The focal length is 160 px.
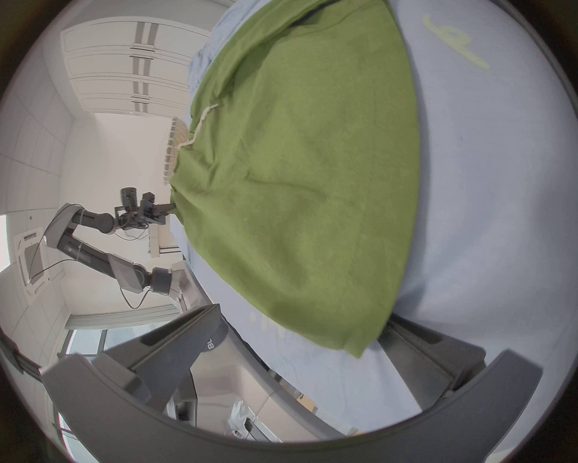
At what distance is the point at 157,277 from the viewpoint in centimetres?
44.4

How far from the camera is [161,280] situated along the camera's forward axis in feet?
1.477
